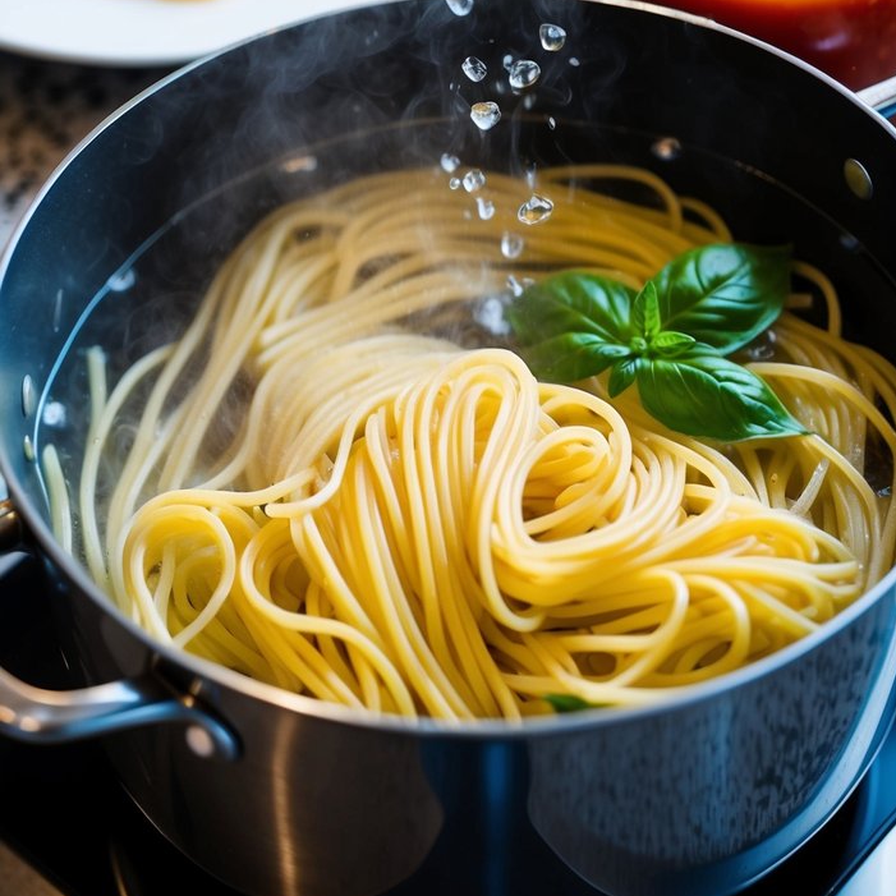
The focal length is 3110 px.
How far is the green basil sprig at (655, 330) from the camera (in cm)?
71.9
